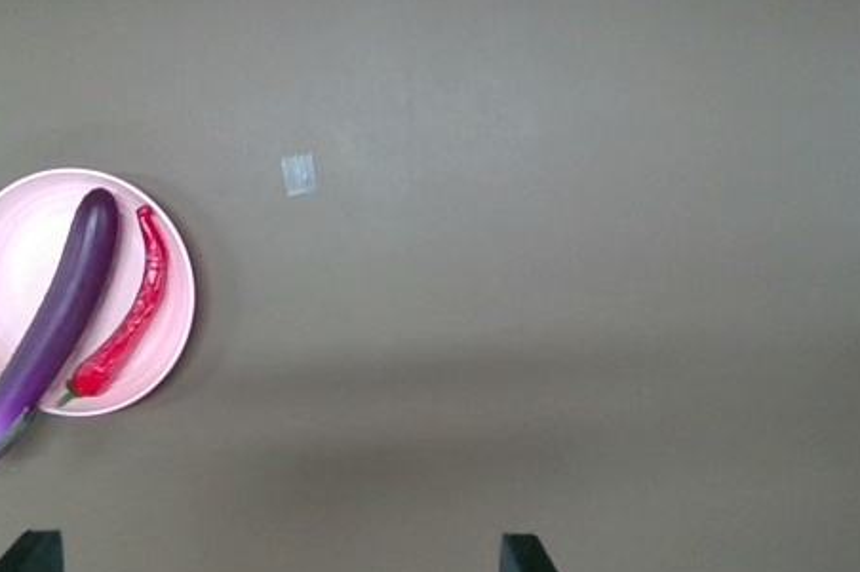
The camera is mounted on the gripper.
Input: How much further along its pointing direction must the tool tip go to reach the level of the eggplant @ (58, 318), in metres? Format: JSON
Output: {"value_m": 0.394}
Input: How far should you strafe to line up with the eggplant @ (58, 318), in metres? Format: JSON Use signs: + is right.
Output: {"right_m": -0.197}
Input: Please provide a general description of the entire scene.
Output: A pink plate holding a purple eggplant and a red chili pepper rests at the left side of a plain grey-brown surface. A small translucent patch resembling a piece of tape lies to the right of the plate, and the remainder of the surface is empty. Two dark gripper tips are visible along the bottom edge.
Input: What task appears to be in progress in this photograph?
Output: The gripper appears to be involved in placing items on a plate or removing them from it.
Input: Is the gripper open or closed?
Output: The gripper is open.
